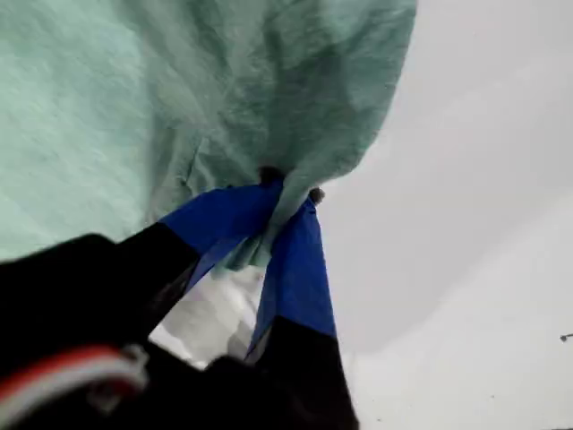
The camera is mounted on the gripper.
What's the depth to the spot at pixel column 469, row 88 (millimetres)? about 156 millimetres
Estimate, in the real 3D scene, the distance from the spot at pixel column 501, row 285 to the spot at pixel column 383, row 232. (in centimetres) about 6.3 centimetres
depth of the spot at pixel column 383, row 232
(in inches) about 8.1 inches
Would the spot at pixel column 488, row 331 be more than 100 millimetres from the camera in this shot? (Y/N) Y
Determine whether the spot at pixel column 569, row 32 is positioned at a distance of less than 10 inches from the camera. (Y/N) Y
